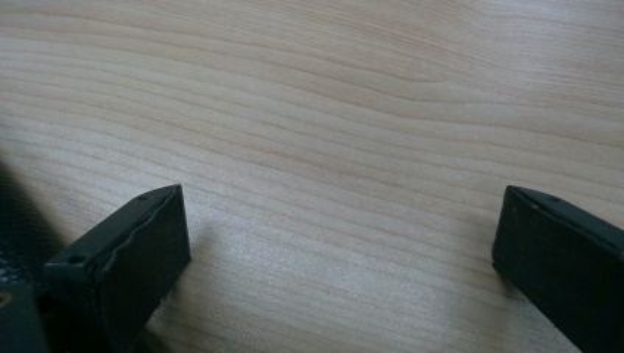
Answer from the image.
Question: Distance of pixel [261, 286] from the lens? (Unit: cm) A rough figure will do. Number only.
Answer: 9

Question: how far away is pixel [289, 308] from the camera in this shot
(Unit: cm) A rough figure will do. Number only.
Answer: 9

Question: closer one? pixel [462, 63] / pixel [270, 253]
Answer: pixel [270, 253]

